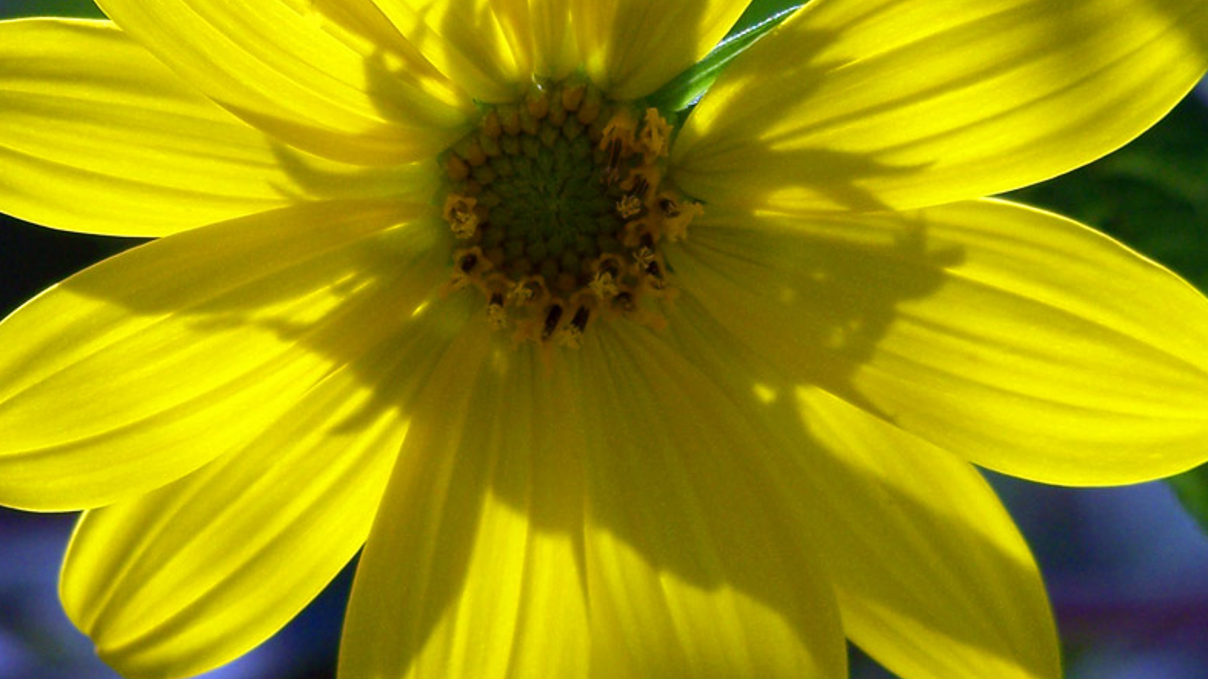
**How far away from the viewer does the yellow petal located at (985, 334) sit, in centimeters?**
13.1 centimeters

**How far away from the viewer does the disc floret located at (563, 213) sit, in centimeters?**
14.9 centimeters

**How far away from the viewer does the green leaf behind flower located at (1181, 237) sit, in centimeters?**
13.7 centimeters

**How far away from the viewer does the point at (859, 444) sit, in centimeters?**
13.6 centimeters

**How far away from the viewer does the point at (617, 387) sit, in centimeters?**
14.6 centimeters

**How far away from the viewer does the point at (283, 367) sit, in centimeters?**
13.7 centimeters

